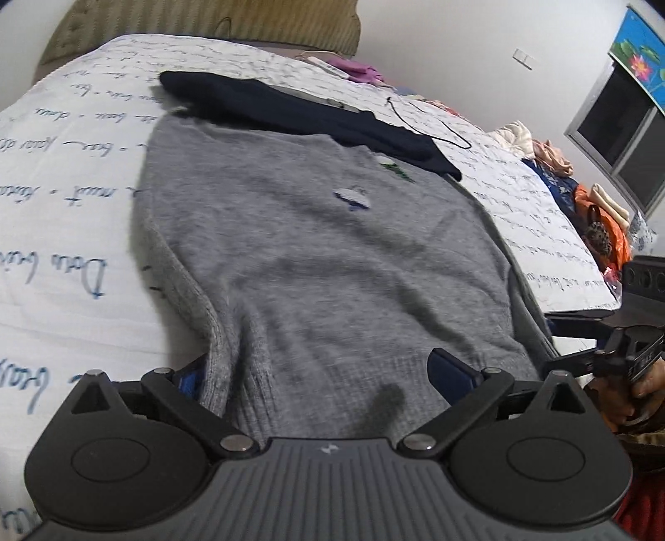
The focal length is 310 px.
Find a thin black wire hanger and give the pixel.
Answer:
(432, 121)

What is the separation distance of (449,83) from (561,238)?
1856mm

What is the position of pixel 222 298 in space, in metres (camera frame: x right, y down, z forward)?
(-0.051, 0.010, 0.145)

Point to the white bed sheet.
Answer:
(62, 175)

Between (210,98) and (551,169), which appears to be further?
(551,169)

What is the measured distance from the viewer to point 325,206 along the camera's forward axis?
0.778 ft

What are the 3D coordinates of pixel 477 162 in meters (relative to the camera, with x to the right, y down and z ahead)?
(0.376, -0.287, 0.683)

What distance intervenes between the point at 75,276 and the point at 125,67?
0.41 meters

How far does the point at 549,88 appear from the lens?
5.093 feet

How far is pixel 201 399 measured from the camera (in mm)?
100

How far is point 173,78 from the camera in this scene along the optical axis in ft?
0.92

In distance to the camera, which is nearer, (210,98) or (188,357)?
(188,357)

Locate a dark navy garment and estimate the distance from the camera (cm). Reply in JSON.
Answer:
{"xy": [299, 112], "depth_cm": 33.8}

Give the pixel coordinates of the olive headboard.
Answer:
(207, 21)

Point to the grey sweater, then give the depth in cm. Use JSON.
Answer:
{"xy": [324, 258], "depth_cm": 19.9}

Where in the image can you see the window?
[624, 141]

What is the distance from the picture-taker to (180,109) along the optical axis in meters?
0.26

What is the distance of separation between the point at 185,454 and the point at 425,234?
0.28m

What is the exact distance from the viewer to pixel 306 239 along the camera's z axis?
0.684 ft

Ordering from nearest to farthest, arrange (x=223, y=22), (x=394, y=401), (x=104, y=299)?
(x=104, y=299)
(x=394, y=401)
(x=223, y=22)

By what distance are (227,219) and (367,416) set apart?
14.3cm

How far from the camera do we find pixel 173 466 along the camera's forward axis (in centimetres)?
4.7

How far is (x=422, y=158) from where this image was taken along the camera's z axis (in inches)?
17.60
